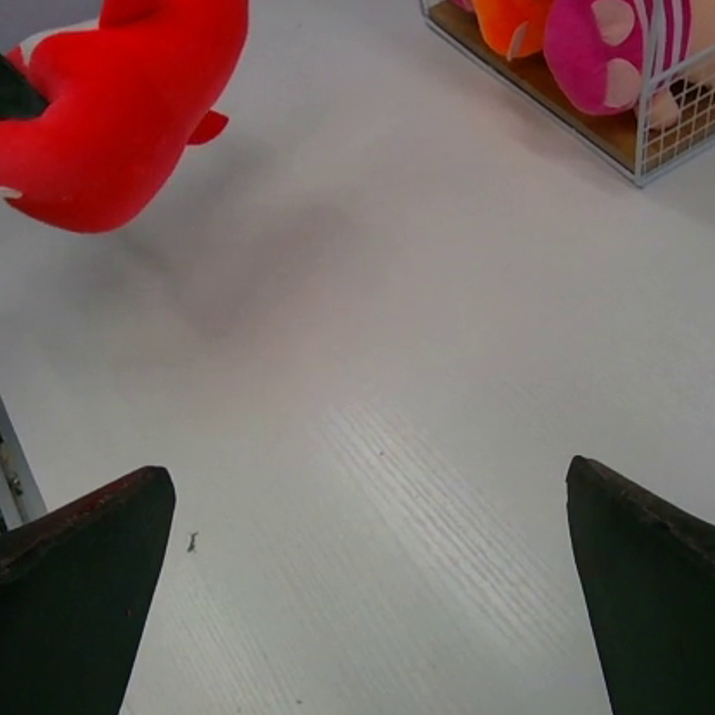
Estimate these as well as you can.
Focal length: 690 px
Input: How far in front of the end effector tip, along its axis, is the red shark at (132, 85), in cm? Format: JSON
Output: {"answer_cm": 29.8}
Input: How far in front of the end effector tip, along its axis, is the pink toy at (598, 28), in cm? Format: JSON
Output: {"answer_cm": 35.3}
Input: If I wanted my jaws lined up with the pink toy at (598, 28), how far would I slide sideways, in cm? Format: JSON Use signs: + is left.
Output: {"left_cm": -13.3}
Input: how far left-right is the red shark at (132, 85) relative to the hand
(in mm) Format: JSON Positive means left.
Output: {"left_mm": 140}
